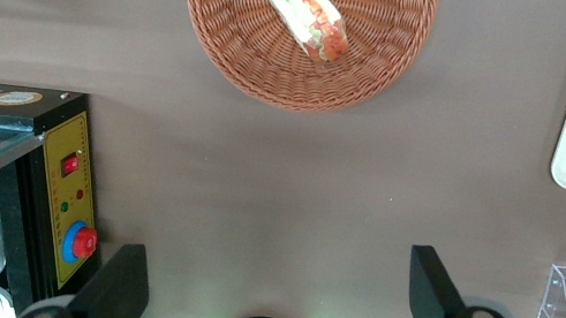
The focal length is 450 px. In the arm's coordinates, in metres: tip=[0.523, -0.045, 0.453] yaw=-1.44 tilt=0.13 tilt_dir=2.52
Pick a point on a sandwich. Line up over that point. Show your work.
Sandwich: at (303, 4)
Spot straight below the gripper: (334, 61)
Gap right in the image ≈ -0.028 m
Gap up in the image ≈ 0.077 m
Image right, in the arm's axes = (cos(yaw), sin(yaw)) = (cos(-1.44), sin(-1.44)) = (0.130, -0.991)
Image up, in the arm's axes = (-sin(yaw), cos(yaw)) = (0.991, 0.130)
Move = gap right × image right + gap up × image up = -0.028 × (0.130, -0.991) + 0.077 × (0.991, 0.130) = (0.073, 0.038) m
Target = tip + move = (0.523, -0.045) + (0.073, 0.038) = (0.596, -0.007) m
Length of the move = √(0.073² + 0.038²) = 0.082 m
Already lined up (within 0.02 m)? 0.082 ≥ 0.02, so no
